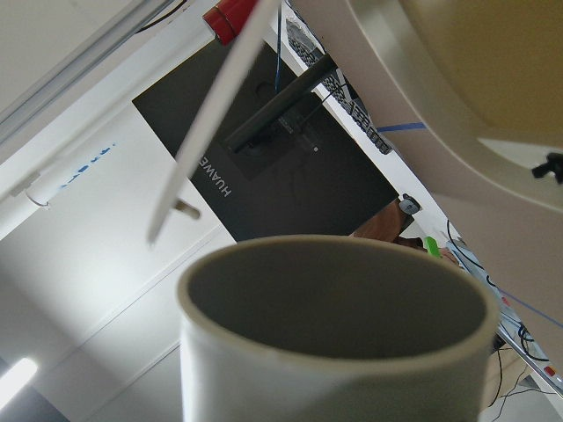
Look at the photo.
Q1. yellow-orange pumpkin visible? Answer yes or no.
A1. No.

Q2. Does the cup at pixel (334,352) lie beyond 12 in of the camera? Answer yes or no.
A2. No.

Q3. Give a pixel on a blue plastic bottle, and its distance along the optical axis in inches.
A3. I don't see any blue plastic bottle in this image.

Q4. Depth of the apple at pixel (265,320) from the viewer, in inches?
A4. This image doesn't seem to have an apple in it.

